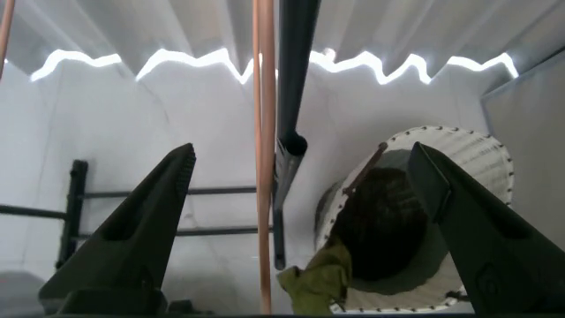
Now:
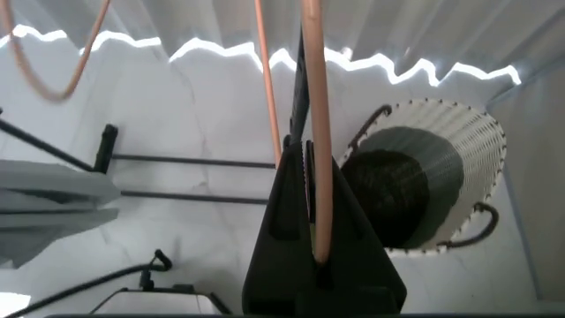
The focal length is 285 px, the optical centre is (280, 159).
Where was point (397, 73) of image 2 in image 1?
[386, 73]
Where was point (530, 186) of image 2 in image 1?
[530, 187]
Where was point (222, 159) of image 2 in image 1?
[205, 186]
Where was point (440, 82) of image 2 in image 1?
[431, 79]
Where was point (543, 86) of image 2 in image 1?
[542, 80]
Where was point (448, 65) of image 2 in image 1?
[440, 61]
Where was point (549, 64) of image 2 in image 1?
[548, 56]
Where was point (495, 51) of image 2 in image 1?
[490, 42]
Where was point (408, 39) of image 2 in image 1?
[396, 37]
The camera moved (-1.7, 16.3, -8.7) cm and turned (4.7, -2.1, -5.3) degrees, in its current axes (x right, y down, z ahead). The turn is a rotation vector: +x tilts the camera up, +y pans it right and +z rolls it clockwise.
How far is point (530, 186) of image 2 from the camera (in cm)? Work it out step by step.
Match in image 1: (530, 187)
Lens distortion: too large to triangulate
Depth ≈ 104.7 cm
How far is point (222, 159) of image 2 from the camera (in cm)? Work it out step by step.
Match in image 1: (205, 186)
Lens distortion: small
With the camera's turn undone = (205, 186) rotated by (-4.7, 2.1, 5.3) degrees = (212, 203)
Parallax in y = 203 − 159 = 44 px
Pixels from centre = 203 − 159 = 44 px
Depth = (focal length × move down − pixels from centre × move ahead) ÷ parallax = (285 × 16.3 − 44 × (-8.7)) ÷ 44 = (4645.5 − (-382.8)) ÷ 44 = 5028.3 ÷ 44 = 114.3 cm
